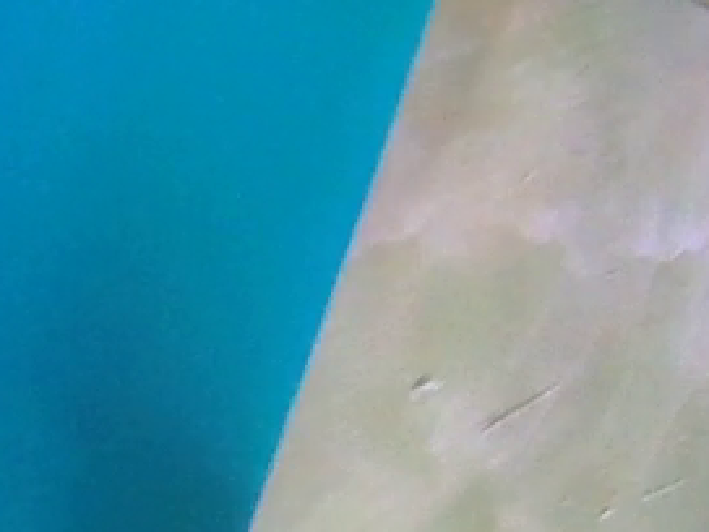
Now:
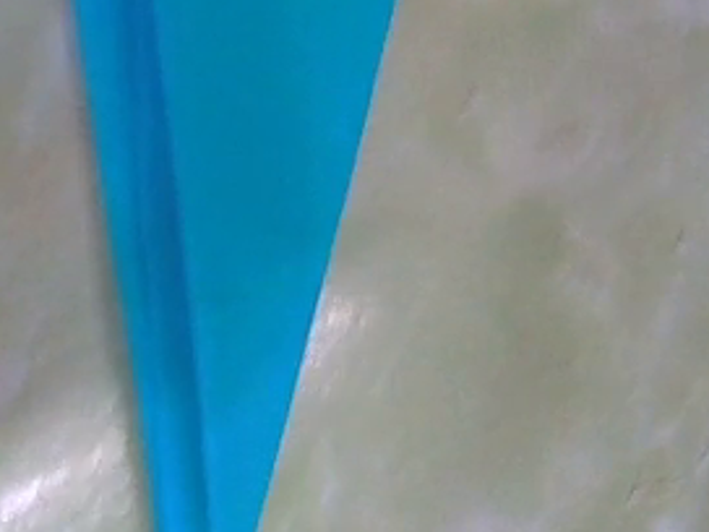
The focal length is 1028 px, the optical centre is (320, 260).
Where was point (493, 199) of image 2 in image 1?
[428, 494]
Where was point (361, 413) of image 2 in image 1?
out of view
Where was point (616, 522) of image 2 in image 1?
out of view
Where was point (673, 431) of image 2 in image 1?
out of view
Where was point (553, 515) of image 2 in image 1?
out of view
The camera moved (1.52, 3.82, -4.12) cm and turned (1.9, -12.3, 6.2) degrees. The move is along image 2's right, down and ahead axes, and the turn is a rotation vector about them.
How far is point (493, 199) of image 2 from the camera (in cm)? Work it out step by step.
Match in image 1: (428, 494)
Lens distortion: small
Corrected for the turn = (428, 494) rotated by (-1.9, 12.3, -6.2) degrees = (690, 517)
Shift in y = 517 - 199 = 318 px
Pixels from centre = 517 - 260 = 257 px
Depth = (focal length * move down - pixels from centre * move ahead) / shift = (1028 * 3.82 - 257 * (-4.12)) / 318 = (3926.96 - (-1058.84)) / 318 = 4985.8 / 318 = 15.7 cm
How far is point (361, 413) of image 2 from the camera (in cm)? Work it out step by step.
Match in image 1: out of view, so can't triangulate
Estimated depth: about 15.0 cm
